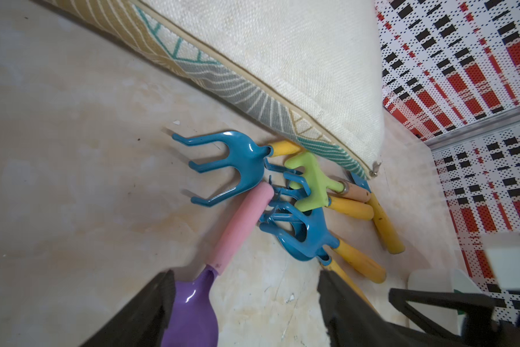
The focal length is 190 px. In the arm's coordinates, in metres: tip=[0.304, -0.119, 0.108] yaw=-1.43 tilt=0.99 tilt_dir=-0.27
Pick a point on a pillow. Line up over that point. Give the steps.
Pillow: pixel (287, 58)
Where the gripper would land: (187, 272)
Offset right in the picture ≈ 0.021 m
Offset up in the picture ≈ 0.132 m
Picture right, in the arm's axes = (cos(yaw), sin(yaw)) = (cos(-1.43), sin(-1.43)) = (0.140, -0.990)
Picture up, in the arm's axes = (-sin(yaw), cos(yaw)) = (0.990, 0.140)
Move = offset right × picture right + offset up × picture up = 0.021 × (0.140, -0.990) + 0.132 × (0.990, 0.140) = (0.134, -0.002) m
New position = tip + move = (0.304, -0.119) + (0.134, -0.002) = (0.438, -0.121) m
Length of the move = √(0.134² + (-0.002)²) = 0.134 m
Lined up before moving (within 0.02 m)? 0.134 ≥ 0.02, so no
